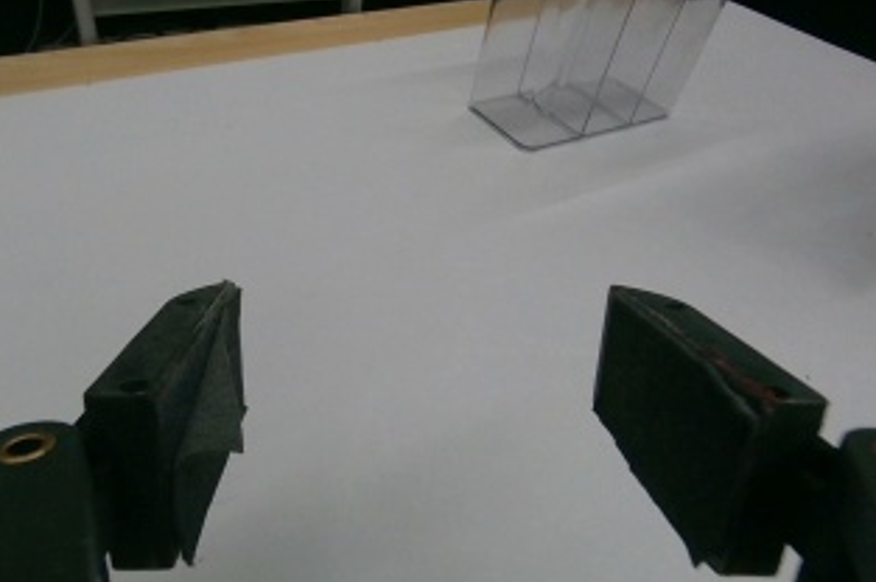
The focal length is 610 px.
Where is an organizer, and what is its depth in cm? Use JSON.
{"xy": [597, 29], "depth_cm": 30.6}
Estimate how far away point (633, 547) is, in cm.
18.5
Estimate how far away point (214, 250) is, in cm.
26.3
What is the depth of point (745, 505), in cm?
6.7
